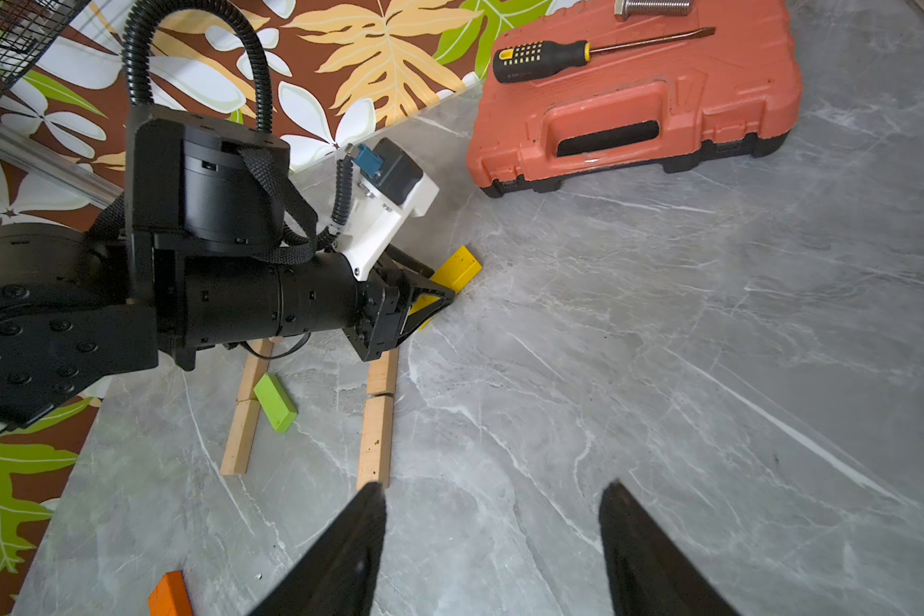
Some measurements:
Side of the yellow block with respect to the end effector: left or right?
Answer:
left
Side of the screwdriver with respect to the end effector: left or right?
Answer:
right
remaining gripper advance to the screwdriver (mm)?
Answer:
316 mm
